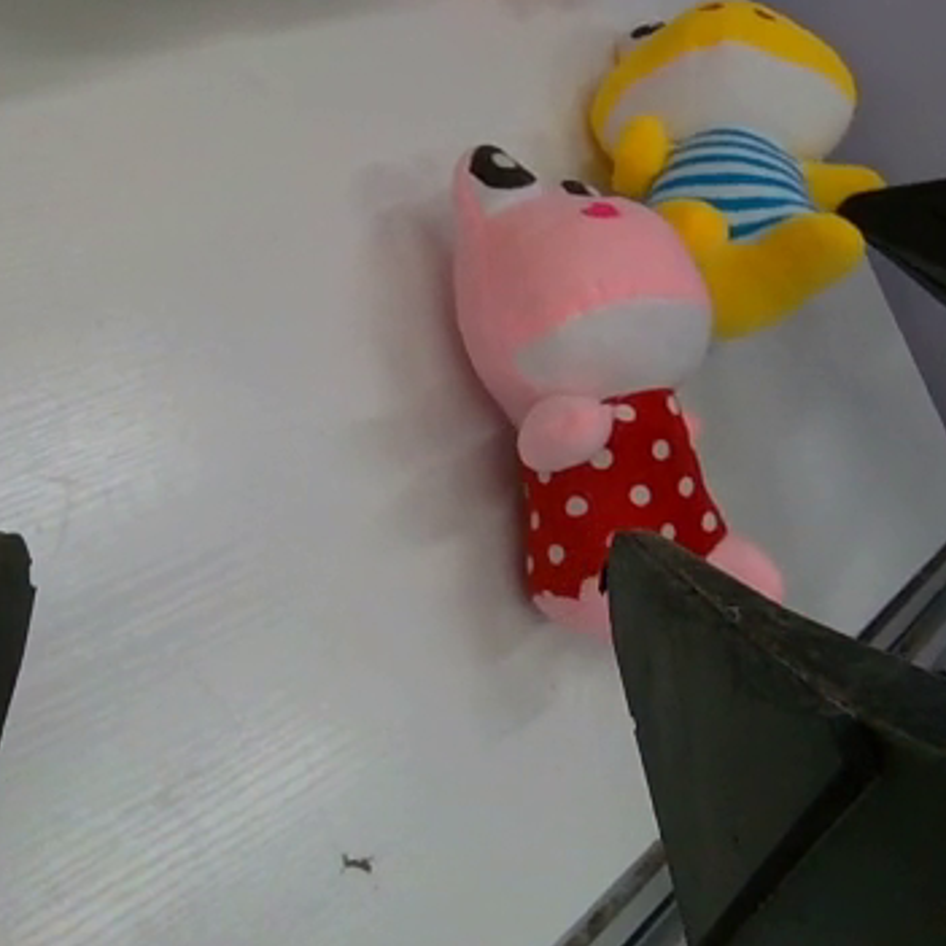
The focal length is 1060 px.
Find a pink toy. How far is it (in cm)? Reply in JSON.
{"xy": [580, 289], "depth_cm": 37.8}
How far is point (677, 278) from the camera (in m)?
0.396
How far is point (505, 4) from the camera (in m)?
0.535
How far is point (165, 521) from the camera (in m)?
0.346
